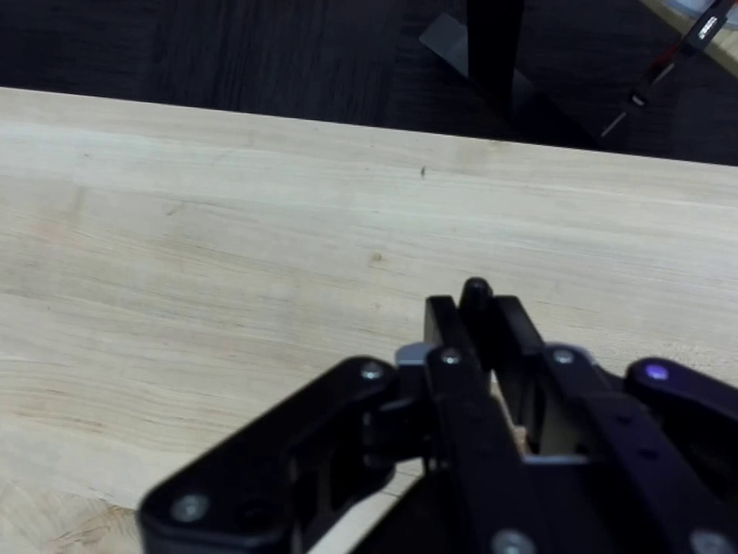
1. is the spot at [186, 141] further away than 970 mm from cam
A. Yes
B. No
B.
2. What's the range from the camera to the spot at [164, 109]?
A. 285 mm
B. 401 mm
B.
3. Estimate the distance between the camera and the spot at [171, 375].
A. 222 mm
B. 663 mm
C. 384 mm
C.
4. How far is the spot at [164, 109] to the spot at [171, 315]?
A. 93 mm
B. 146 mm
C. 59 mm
B.
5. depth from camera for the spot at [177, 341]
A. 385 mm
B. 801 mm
A.
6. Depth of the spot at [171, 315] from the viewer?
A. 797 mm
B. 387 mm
B.
